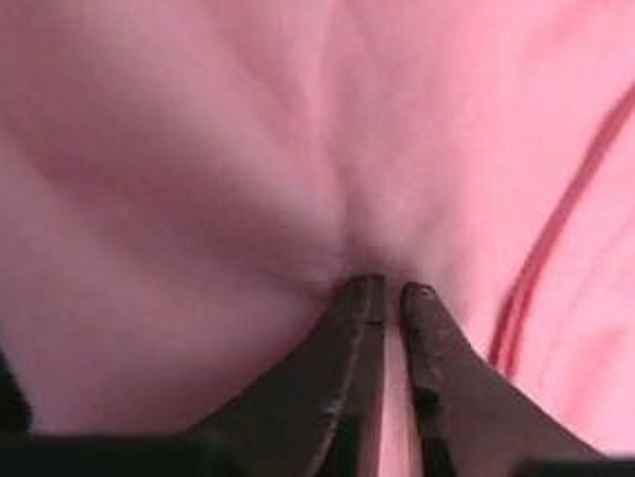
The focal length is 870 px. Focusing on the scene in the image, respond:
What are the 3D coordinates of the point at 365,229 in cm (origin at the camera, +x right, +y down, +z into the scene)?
(0.8, -0.2, 13.8)

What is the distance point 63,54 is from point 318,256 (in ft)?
0.161

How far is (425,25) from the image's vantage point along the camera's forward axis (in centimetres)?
13.6

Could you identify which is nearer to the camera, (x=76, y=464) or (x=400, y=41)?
(x=76, y=464)

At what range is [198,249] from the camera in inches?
4.93

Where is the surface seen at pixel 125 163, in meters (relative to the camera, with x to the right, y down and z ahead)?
(-0.025, -0.010, 0.115)

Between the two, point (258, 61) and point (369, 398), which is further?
point (258, 61)

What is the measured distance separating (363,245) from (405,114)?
2.2 cm

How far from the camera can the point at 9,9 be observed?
102 millimetres

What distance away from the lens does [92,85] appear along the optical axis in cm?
10.8

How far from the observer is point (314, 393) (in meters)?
0.092

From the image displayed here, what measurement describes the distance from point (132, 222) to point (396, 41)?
4.9 cm

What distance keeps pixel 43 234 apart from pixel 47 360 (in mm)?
19

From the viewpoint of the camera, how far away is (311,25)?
0.123 metres

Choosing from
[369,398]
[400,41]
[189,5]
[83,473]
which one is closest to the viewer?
[83,473]

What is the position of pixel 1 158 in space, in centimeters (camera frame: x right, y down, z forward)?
(-3.8, -1.0, 10.9)

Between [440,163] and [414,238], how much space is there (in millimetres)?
13

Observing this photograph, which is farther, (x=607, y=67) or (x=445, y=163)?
(x=607, y=67)

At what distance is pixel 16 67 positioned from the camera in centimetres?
10.5

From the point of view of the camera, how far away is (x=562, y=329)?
0.609ft

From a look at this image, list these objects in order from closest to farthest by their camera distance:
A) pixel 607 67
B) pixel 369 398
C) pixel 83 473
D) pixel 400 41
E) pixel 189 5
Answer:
pixel 83 473, pixel 369 398, pixel 189 5, pixel 400 41, pixel 607 67

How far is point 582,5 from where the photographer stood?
0.531 ft
